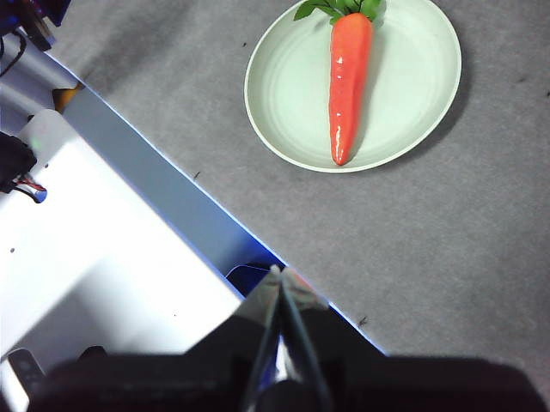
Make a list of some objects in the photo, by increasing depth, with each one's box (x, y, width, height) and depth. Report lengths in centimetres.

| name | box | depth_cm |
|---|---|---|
| orange toy carrot | [294, 0, 86, 166] | 35.0 |
| light green plate | [245, 0, 216, 173] | 36.4 |

